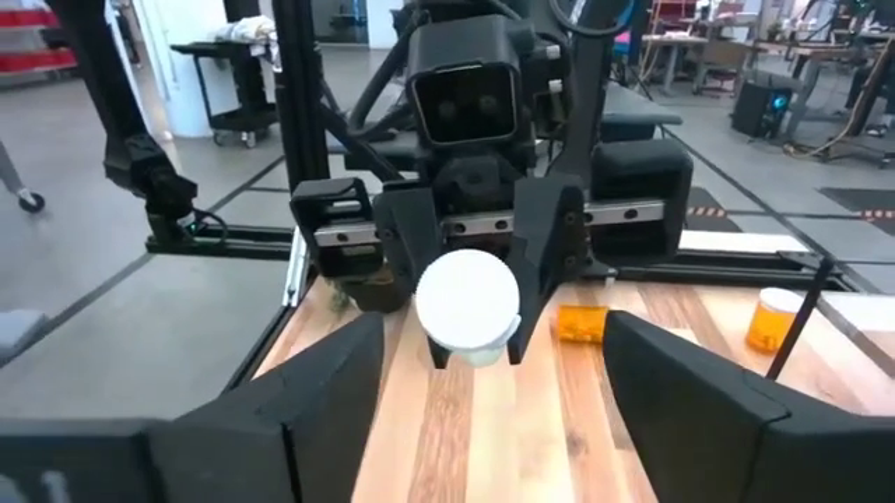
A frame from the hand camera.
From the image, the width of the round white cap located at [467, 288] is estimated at 3 centimetres.
